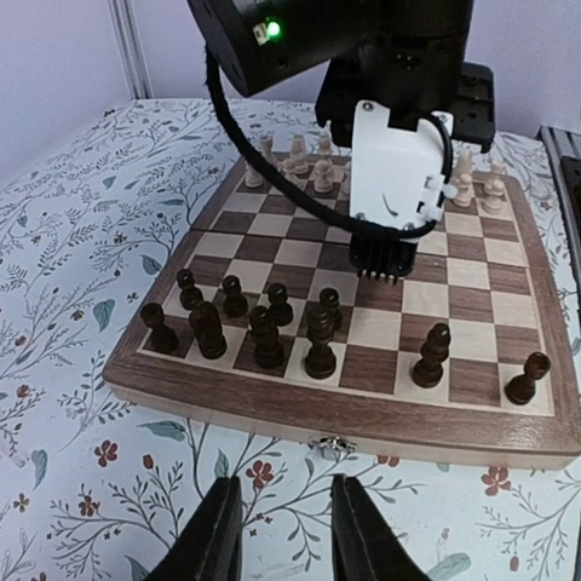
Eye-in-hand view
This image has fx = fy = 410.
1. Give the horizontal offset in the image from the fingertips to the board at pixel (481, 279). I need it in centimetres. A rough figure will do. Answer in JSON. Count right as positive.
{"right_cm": 13}
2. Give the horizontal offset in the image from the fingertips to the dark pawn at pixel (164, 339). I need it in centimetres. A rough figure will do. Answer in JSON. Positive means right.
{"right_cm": -7}
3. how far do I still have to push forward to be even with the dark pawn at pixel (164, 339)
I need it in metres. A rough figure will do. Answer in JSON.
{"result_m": 0.14}
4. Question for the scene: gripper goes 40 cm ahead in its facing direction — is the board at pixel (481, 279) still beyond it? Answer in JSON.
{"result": false}
